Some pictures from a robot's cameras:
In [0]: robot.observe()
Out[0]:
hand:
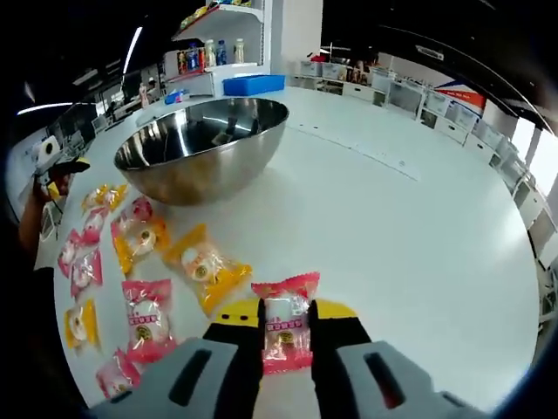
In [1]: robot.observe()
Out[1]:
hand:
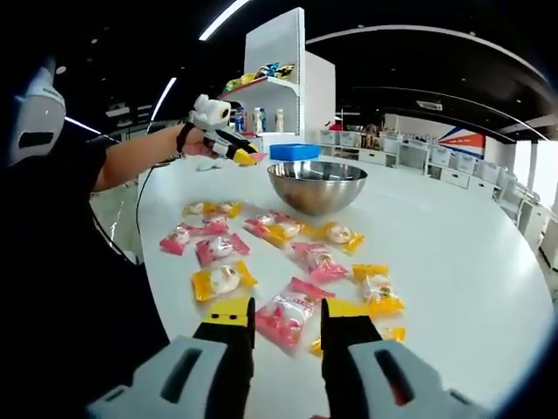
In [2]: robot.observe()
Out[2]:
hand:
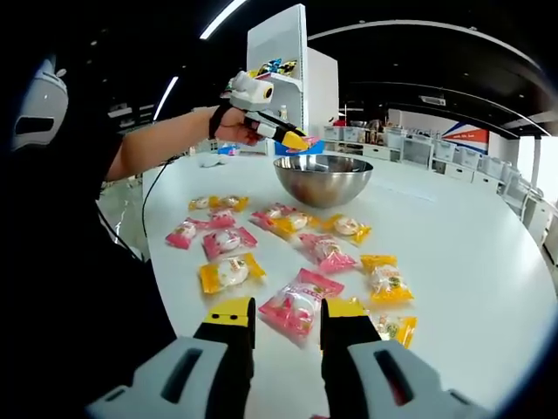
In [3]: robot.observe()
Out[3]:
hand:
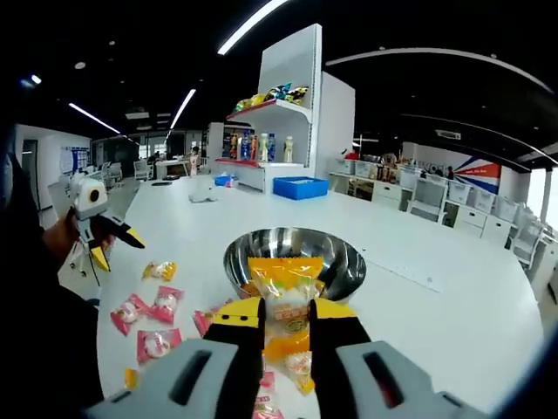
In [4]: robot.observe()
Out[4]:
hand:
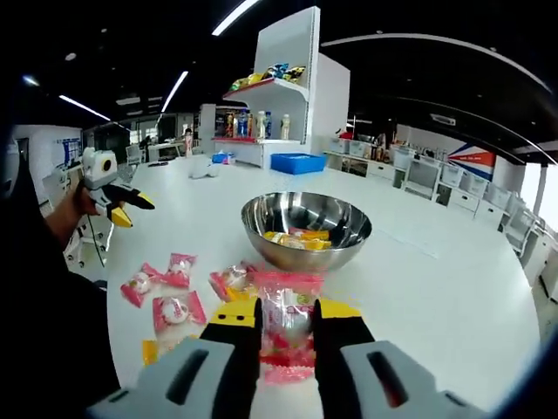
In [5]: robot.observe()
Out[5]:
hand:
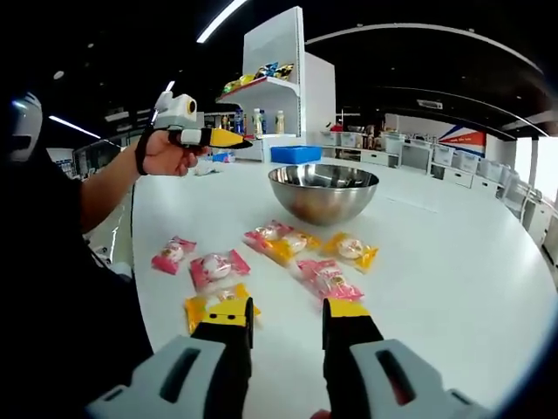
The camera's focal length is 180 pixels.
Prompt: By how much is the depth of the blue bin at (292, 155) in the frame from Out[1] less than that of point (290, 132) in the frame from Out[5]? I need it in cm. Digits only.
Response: 23.8

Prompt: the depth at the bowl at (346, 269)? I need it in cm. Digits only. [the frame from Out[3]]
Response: 26.3

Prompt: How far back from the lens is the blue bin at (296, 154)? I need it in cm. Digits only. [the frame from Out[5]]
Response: 95.6

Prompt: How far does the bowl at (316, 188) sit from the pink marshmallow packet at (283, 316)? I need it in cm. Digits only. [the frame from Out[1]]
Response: 19.6

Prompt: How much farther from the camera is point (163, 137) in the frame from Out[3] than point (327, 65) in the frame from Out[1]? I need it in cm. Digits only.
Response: 275.8

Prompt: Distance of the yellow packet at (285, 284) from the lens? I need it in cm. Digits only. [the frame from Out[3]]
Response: 10.9

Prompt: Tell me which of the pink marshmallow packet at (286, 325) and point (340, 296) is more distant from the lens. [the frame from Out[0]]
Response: point (340, 296)

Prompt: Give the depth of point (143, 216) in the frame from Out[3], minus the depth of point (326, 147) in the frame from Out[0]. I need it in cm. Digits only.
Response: 24.6

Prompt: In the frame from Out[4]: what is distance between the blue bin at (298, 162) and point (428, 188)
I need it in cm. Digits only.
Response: 176.7

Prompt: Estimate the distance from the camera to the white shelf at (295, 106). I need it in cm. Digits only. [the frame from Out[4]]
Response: 110.9

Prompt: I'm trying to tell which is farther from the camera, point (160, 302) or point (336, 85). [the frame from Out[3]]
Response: point (336, 85)

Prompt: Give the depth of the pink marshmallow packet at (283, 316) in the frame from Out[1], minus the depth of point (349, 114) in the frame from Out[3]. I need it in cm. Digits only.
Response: -285.5

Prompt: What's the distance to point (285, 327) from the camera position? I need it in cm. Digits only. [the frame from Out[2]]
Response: 13.2

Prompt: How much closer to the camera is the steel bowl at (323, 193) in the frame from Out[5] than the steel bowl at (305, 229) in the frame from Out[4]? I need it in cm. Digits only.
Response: 10.3

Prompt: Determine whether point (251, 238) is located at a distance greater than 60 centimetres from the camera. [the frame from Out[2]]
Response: No.

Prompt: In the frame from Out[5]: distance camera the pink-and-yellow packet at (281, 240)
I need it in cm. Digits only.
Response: 25.9

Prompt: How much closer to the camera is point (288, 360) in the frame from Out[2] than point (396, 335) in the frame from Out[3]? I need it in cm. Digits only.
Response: 8.3

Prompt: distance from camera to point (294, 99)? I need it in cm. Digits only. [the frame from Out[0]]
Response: 61.7

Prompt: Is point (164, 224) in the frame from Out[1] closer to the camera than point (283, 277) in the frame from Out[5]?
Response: No.

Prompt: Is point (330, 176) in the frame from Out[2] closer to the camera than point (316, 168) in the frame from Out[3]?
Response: Yes.

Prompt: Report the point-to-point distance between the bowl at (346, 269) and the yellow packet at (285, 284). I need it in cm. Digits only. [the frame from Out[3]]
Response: 18.5

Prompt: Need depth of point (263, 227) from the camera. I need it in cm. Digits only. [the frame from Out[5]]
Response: 29.1

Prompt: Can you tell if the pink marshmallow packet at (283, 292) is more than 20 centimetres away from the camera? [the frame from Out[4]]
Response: No.

